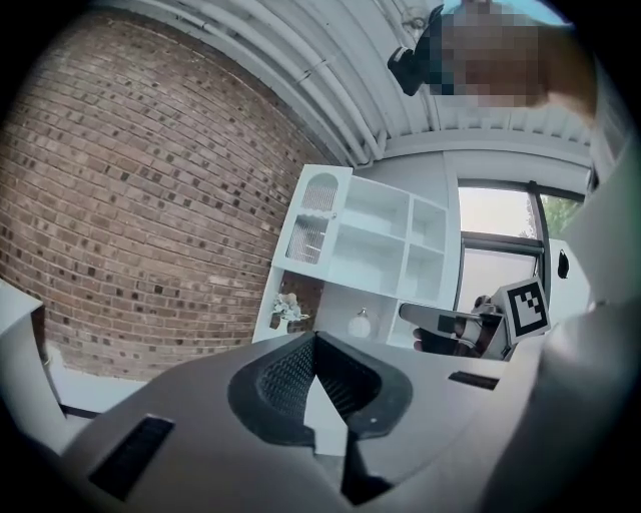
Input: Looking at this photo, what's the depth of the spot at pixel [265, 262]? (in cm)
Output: approx. 103 centimetres
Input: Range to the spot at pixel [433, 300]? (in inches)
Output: approx. 30 inches
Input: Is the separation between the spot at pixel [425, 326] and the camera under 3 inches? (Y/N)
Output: N
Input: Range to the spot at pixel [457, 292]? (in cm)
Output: approx. 86 centimetres
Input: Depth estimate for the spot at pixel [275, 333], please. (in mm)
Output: approx. 907 millimetres
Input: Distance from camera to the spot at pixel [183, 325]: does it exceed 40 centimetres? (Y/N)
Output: Y
